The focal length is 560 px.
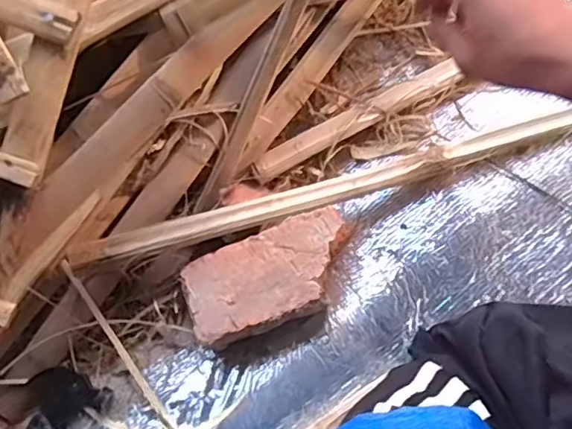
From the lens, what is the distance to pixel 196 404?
0.494 metres

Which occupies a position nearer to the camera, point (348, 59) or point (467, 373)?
point (467, 373)

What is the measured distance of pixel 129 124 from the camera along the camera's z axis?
0.454 metres

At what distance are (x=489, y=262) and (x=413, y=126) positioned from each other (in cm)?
14.7

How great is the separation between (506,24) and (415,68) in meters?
0.212

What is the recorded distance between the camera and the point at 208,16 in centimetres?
44.2

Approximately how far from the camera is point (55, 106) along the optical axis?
42.9 cm

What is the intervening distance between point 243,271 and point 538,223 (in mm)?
276

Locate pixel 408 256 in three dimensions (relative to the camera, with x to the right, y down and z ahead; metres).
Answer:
(0.114, 0.039, 0.516)

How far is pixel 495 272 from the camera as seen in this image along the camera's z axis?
50.9 cm

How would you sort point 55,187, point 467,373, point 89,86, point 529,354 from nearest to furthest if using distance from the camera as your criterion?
point 529,354 → point 467,373 → point 55,187 → point 89,86

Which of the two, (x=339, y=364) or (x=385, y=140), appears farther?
(x=385, y=140)

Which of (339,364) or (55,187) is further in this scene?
(339,364)

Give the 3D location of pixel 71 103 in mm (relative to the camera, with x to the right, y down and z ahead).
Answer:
(-188, -98, 487)

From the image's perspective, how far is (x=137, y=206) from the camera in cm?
51.2

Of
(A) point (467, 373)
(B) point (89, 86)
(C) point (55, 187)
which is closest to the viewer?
(A) point (467, 373)

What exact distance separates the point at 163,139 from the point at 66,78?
109 mm

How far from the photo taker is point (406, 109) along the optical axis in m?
0.540

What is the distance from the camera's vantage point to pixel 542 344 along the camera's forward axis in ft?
1.020

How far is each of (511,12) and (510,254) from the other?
0.777 feet

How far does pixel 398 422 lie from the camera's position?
289 millimetres

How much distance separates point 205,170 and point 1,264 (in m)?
0.191

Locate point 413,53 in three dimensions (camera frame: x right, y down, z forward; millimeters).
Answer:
(131, -166, 571)
